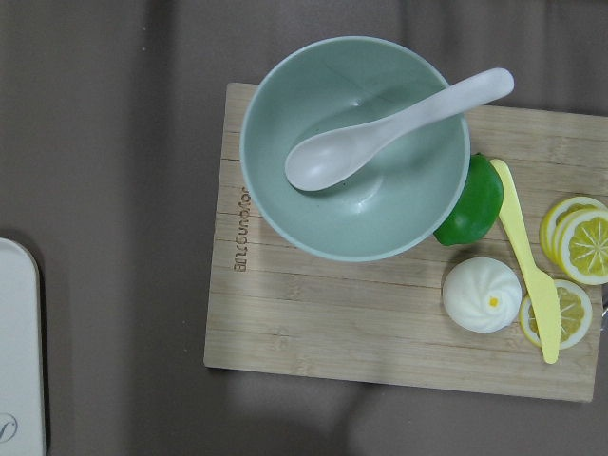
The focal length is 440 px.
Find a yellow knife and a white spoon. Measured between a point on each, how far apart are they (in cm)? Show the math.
Yellow knife: pixel (539, 284), depth ≈ 35.8 cm
White spoon: pixel (334, 154), depth ≈ 29.7 cm
Offset in the image plane ≈ 19.6 cm
Depth offset = 35.8 - 29.7 = 6.1 cm
Straight-line distance = sqrt(offset in the image plane^2 + depth offset^2) = sqrt(19.6^2 + 6.1^2) = 20.5 cm
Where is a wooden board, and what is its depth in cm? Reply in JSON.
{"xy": [292, 313], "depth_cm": 36.6}
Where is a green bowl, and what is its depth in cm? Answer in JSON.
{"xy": [336, 83], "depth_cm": 29.4}
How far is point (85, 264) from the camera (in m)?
0.39
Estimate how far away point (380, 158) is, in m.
0.31
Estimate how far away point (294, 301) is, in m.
0.37
